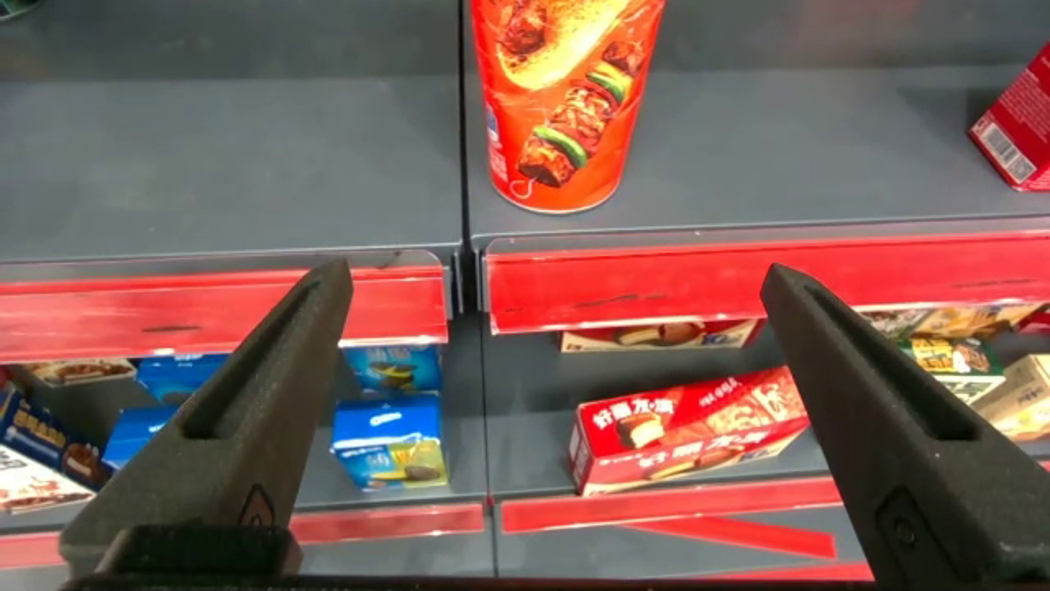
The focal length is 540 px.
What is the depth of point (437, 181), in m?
0.257
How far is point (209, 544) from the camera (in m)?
0.060
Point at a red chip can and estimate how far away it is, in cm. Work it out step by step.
Pixel: (565, 99)
Endpoints: (484, 106), (639, 106)
Apparent size = 639 - 484 = 155 px
Actual size ≈ 6.1 cm
Depth = focal length × actual size / apparent size = 540 × 6.1 / 155 = 21.3 cm
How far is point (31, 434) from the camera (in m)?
0.412
